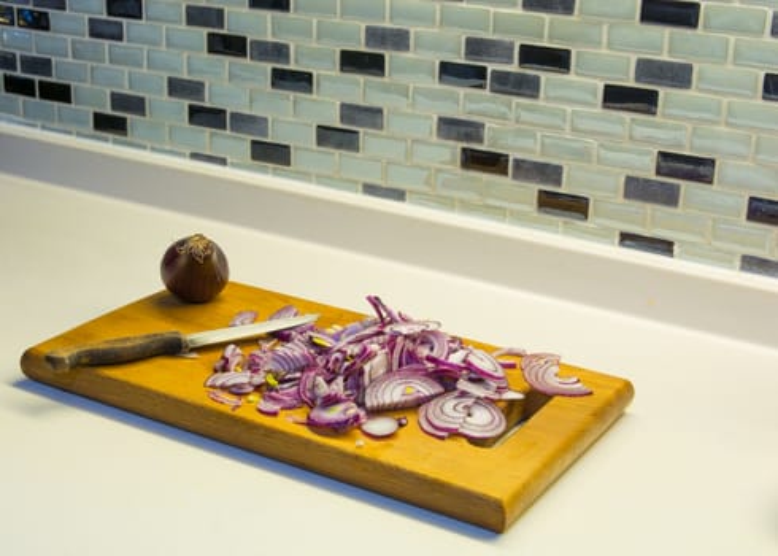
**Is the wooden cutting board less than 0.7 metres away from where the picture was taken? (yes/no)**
No.

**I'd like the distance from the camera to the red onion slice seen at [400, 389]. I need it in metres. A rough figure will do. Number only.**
1.6

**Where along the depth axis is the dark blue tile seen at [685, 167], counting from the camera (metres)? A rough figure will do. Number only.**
1.8

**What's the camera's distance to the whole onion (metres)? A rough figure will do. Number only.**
1.7

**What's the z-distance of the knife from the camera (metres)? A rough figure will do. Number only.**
1.6

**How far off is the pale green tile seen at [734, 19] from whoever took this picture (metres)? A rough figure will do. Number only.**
1.7

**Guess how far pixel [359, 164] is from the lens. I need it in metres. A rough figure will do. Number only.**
2.0

